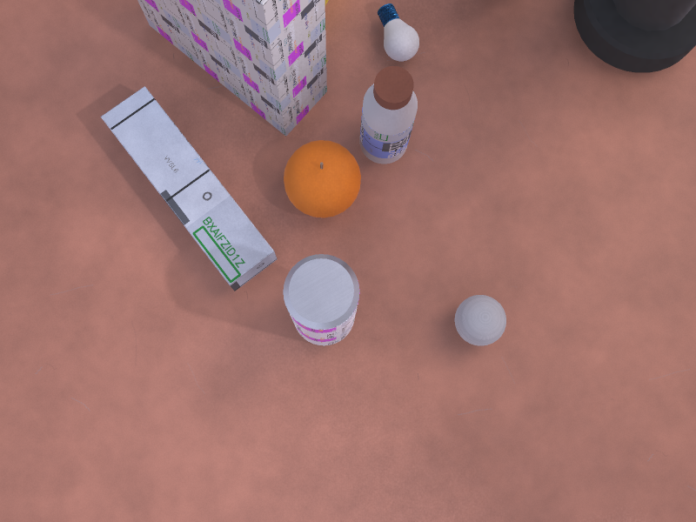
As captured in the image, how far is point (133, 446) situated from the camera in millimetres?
610

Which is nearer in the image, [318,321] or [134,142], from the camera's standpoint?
[318,321]

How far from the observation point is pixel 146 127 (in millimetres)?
630

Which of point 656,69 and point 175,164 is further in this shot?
point 656,69

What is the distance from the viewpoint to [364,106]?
0.584m

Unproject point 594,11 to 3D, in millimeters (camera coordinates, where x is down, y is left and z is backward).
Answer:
(-225, -222, -660)

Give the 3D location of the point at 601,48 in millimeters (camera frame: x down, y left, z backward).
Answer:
(-195, -232, -671)

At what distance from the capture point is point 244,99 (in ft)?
2.176

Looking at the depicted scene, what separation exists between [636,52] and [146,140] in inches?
17.28

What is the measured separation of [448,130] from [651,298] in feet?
0.765

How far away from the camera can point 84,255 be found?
642mm

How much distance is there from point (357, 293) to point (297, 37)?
19.1 cm

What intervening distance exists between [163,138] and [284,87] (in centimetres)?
12.3

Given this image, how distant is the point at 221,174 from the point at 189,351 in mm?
160

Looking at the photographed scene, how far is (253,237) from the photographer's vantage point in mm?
612

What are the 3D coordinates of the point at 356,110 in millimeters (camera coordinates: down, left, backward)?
(-138, -8, -674)

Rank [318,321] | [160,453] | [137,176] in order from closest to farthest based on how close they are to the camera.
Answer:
1. [318,321]
2. [160,453]
3. [137,176]

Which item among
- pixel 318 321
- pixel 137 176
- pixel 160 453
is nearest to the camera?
pixel 318 321

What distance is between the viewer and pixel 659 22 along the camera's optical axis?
642mm

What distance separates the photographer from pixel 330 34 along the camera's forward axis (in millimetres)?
689

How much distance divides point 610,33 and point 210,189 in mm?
381

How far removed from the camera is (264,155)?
66.4 centimetres

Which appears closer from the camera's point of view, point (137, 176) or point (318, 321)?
point (318, 321)
